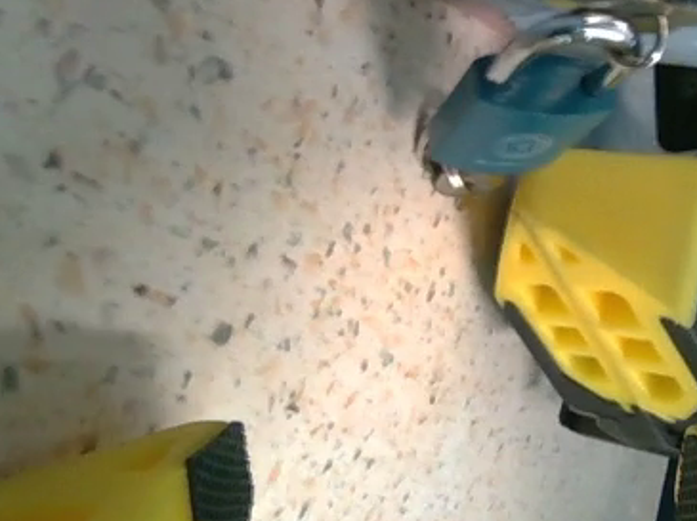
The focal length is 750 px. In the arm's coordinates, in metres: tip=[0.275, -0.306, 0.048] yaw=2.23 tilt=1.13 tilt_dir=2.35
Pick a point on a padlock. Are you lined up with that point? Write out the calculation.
Padlock: pixel (520, 115)
Going straight down, the gripper lands at: (235, 386)
Offset right in the picture ≈ 0.036 m
Offset up in the picture ≈ 0.035 m
Picture right, in the arm's axes = (cos(yaw), sin(yaw)) = (cos(2.23), sin(2.23)) = (-0.612, 0.790)
Picture up, in the arm's axes = (-sin(yaw), cos(yaw)) = (-0.790, -0.612)
Move = offset right × picture right + offset up × picture up = 0.036 × (-0.612, 0.790) + 0.035 × (-0.790, -0.612) = (-0.050, 0.007) m
Goal = tip + move = (0.275, -0.306) + (-0.050, 0.007) = (0.225, -0.299) m
Length of the move = √((-0.050)² + 0.007²) = 0.050 m
Lined up (within 0.02 m)? 0.050 ≥ 0.02, so no
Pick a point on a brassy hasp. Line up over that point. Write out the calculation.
Brassy hasp: pixel (696, 20)
Going straight down, the gripper lands at: (235, 386)
Offset right in the picture ≈ 0.041 m
Offset up in the picture ≈ 0.050 m
Picture right, in the arm's axes = (cos(yaw), sin(yaw)) = (cos(2.23), sin(2.23)) = (-0.612, 0.790)
Picture up, in the arm's axes = (-sin(yaw), cos(yaw)) = (-0.790, -0.612)
Move = offset right × picture right + offset up × picture up = 0.041 × (-0.612, 0.790) + 0.050 × (-0.790, -0.612) = (-0.065, 0.002) m
Goal = tip + move = (0.275, -0.306) + (-0.065, 0.002) = (0.210, -0.304) m
Length of the move = √((-0.065)² + 0.002²) = 0.065 m
Lined up already (within 0.02 m)? 0.065 ≥ 0.02, so no
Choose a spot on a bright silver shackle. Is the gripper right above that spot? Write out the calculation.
Bright silver shackle: pixel (600, 39)
Going straight down, the gripper lands at: (235, 386)
Offset right in the picture ≈ 0.032 m
Offset up in the picture ≈ 0.049 m
Picture right, in the arm's axes = (cos(yaw), sin(yaw)) = (cos(2.23), sin(2.23)) = (-0.612, 0.790)
Picture up, in the arm's axes = (-sin(yaw), cos(yaw)) = (-0.790, -0.612)
Move = offset right × picture right + offset up × picture up = 0.032 × (-0.612, 0.790) + 0.049 × (-0.790, -0.612) = (-0.058, -0.005) m
Goal = tip + move = (0.275, -0.306) + (-0.058, -0.005) = (0.217, -0.311) m
Length of the move = √((-0.058)² + (-0.005)²) = 0.058 m
Lined up (within 0.02 m)? 0.058 ≥ 0.02, so no
